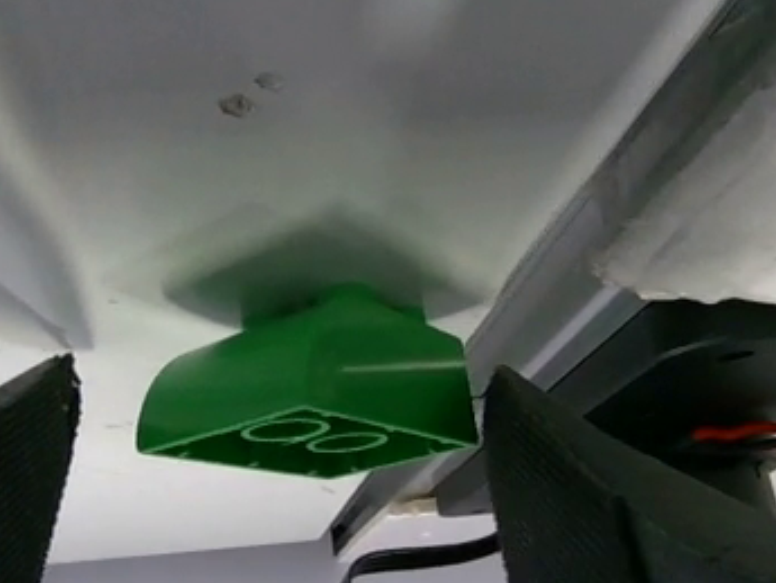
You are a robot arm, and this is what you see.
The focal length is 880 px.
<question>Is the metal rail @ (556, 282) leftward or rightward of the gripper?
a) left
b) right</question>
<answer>b</answer>
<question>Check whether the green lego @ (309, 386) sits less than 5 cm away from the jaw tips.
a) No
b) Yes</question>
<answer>b</answer>
